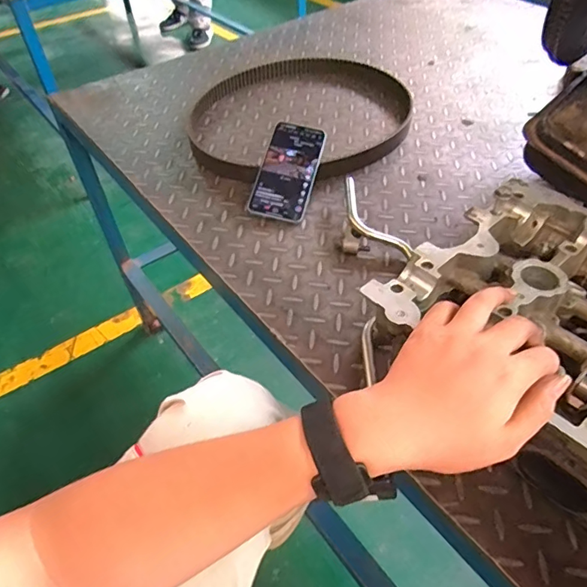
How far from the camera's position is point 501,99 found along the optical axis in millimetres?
807

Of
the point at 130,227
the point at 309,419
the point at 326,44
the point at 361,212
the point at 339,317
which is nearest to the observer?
the point at 309,419

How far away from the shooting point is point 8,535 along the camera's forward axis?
0.29m

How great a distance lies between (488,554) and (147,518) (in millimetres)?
262

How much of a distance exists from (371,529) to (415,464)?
784 mm

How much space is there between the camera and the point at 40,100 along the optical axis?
1.66m

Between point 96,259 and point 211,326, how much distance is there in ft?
1.50

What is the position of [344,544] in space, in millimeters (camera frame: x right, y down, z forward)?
(81, 402, 766)

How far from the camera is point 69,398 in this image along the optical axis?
1.22 meters

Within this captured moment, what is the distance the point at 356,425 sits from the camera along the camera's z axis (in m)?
0.30

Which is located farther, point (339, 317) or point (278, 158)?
point (278, 158)

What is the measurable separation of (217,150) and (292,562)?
2.545 ft

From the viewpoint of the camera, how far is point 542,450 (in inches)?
14.44

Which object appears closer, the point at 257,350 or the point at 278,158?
the point at 278,158

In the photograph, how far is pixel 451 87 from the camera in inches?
33.21

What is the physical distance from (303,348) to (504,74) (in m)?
0.68

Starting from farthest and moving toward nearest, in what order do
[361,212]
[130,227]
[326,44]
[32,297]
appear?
[130,227], [32,297], [326,44], [361,212]

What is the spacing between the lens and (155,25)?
7.603 ft

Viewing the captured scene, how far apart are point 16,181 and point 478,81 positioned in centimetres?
164.7

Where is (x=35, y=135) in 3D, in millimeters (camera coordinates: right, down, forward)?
(-1031, -633, 1911)

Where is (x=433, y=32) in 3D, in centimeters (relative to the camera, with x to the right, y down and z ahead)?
(27.8, -51.9, 95.0)

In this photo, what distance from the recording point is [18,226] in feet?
5.38

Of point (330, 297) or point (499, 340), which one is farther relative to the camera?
point (330, 297)
